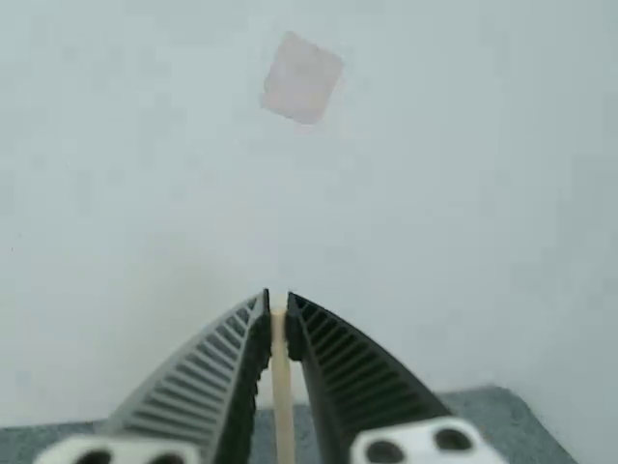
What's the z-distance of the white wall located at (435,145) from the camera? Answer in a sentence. The white wall located at (435,145) is at a depth of 41.8 cm.
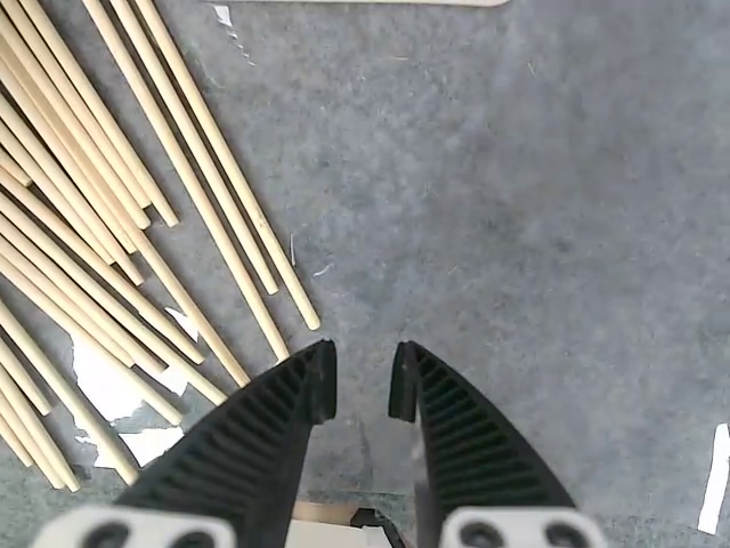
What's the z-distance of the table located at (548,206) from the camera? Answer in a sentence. The table located at (548,206) is at a depth of 22.5 cm.
